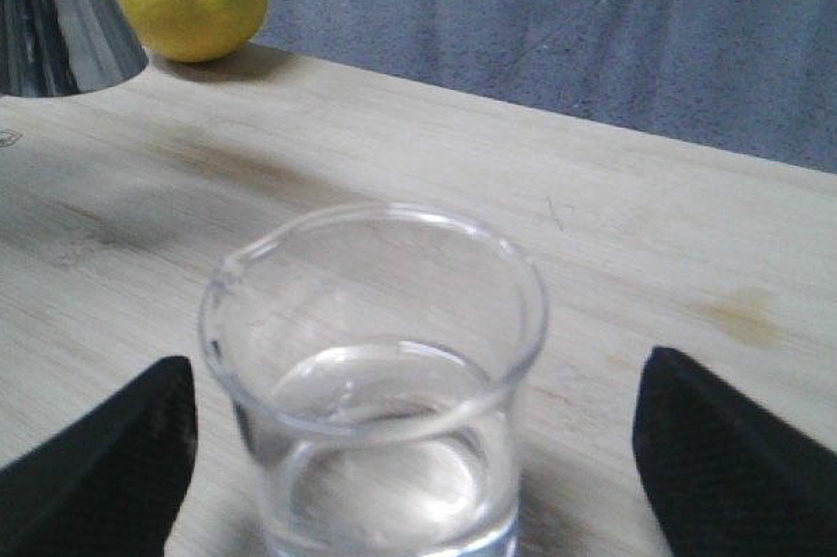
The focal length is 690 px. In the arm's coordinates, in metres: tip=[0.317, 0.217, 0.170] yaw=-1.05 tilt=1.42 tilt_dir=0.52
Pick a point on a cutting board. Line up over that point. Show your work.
Cutting board: at (113, 194)
Where the gripper would land: (433, 515)
Error right in the picture ≈ -0.104 m
Error up in the picture ≈ 0.123 m
Picture right, in the arm's axes = (cos(yaw), sin(yaw)) = (cos(-1.05), sin(-1.05)) = (0.498, -0.867)
Picture up, in the arm's axes = (-sin(yaw), cos(yaw)) = (0.867, 0.498)
Move = error right · picture right + error up · picture up = -0.104 · (0.498, -0.867) + 0.123 · (0.867, 0.498) = (0.055, 0.151) m
Target = tip + move = (0.317, 0.217) + (0.055, 0.151) = (0.372, 0.368) m
Distance to move = √(0.055² + 0.151²) = 0.161 m
Lined up before moving (within 0.02 m)? 0.161 ≥ 0.02, so no
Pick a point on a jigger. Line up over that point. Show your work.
Jigger: at (59, 35)
Where the gripper would land: (433, 515)
Error right in the picture ≈ -0.095 m
Error up in the picture ≈ 0.100 m
Picture right, in the arm's axes = (cos(yaw), sin(yaw)) = (cos(-1.05), sin(-1.05)) = (0.498, -0.867)
Picture up, in the arm's axes = (-sin(yaw), cos(yaw)) = (0.867, 0.498)
Move = error right · picture right + error up · picture up = -0.095 · (0.498, -0.867) + 0.100 · (0.867, 0.498) = (0.039, 0.132) m
Target = tip + move = (0.317, 0.217) + (0.039, 0.132) = (0.356, 0.349) m
Distance to move = √(0.039² + 0.132²) = 0.138 m
Lined up before moving (within 0.02 m)? 0.138 ≥ 0.02, so no
